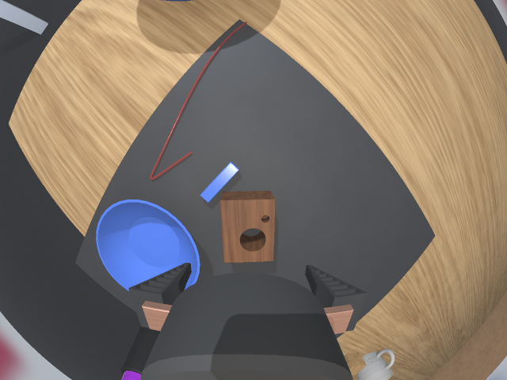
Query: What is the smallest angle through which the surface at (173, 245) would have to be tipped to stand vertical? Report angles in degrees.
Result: 89
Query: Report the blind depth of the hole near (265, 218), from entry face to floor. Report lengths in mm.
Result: 11
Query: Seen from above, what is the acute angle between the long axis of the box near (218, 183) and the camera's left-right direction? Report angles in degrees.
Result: 46
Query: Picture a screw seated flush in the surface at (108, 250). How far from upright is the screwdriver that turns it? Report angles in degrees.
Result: 58
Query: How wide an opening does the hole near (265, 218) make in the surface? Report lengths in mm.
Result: 8
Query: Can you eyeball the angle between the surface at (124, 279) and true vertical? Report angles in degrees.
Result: 28
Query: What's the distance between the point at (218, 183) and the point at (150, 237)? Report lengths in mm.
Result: 115
